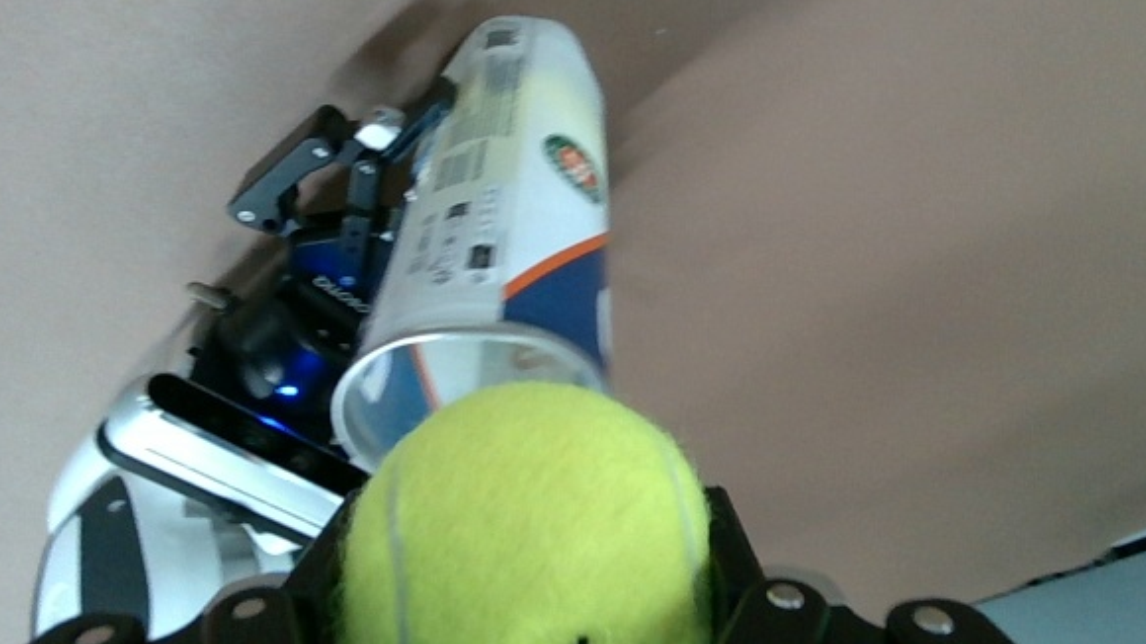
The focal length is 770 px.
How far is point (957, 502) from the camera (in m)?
0.634
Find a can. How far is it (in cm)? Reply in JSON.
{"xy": [492, 295], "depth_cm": 19.9}
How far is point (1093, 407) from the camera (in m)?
0.553
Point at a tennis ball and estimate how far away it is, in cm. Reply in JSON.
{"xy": [528, 546], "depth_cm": 11.6}
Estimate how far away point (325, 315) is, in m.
0.345
